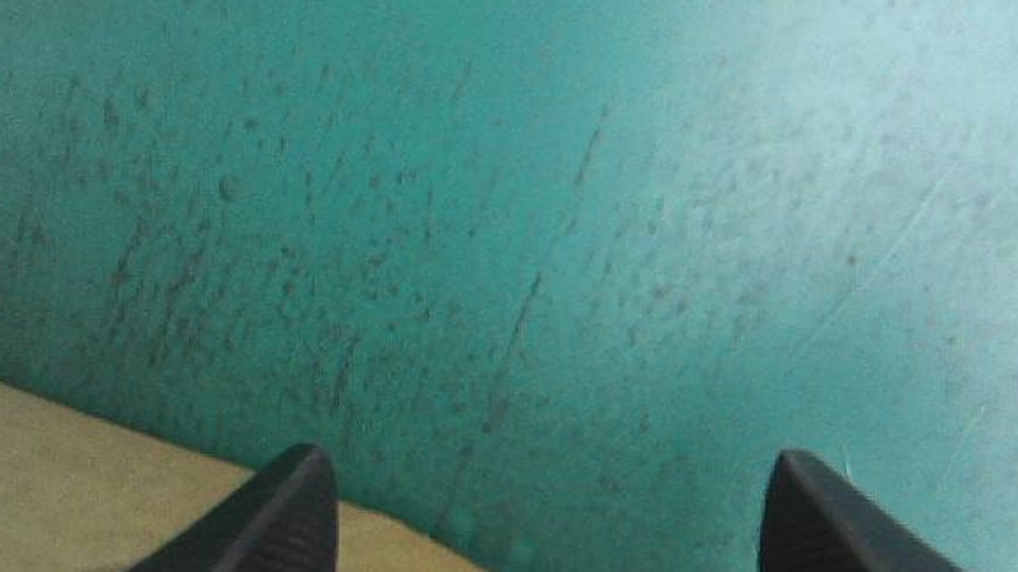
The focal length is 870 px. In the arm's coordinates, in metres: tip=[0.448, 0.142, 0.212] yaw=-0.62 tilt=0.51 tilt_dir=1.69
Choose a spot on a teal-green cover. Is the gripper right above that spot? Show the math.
Teal-green cover: pixel (554, 207)
Going straight down, the gripper lands at: (707, 402)
Offset right in the image ≈ -0.047 m
Offset up in the image ≈ 0.055 m
Image right, in the arm's axes = (cos(yaw), sin(yaw)) = (cos(-0.62), sin(-0.62)) = (0.814, -0.581)
Image up, in the arm's axes = (-sin(yaw), cos(yaw)) = (0.581, 0.814)
Move = offset right × image right + offset up × image up = -0.047 × (0.814, -0.581) + 0.055 × (0.581, 0.814) = (-0.006, 0.072) m
Target = tip + move = (0.448, 0.142) + (-0.006, 0.072) = (0.442, 0.214) m
Distance to move = √((-0.006)² + 0.072²) = 0.072 m
Lined up (within 0.02 m)? 0.072 ≥ 0.02, so no
